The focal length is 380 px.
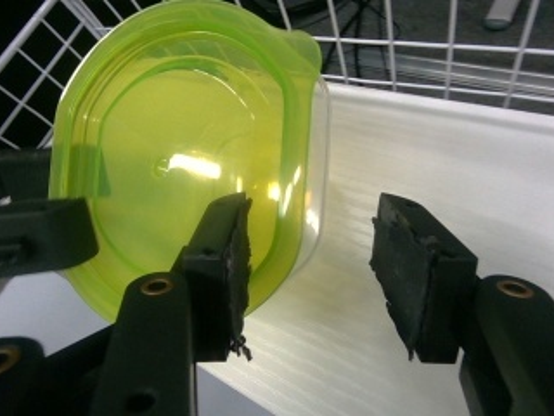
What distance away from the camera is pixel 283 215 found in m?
0.11

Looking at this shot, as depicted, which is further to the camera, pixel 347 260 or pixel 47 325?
pixel 47 325

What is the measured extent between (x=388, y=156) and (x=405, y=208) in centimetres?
8.8

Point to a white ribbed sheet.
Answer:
[516, 174]

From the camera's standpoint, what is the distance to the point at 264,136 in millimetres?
121

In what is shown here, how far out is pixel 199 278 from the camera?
70 millimetres

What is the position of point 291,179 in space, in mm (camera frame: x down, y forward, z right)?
(-8, 105, 4)

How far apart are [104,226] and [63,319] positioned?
14.84 inches

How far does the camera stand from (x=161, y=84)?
0.13 metres

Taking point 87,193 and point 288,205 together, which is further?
point 87,193

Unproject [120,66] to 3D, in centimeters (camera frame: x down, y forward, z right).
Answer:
(-4.7, 12.5, -5.2)

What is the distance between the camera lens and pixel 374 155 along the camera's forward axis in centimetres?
17.5

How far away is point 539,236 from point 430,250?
9.6 cm

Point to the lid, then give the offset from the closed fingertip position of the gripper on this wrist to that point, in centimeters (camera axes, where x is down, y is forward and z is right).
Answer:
(177, 165), offset (-2.1, 2.0, -4.3)

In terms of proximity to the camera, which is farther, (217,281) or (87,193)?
(87,193)

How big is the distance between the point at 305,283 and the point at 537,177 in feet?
0.34

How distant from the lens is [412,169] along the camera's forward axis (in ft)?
0.55

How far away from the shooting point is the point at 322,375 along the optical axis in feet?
0.46

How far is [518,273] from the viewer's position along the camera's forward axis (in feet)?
0.45
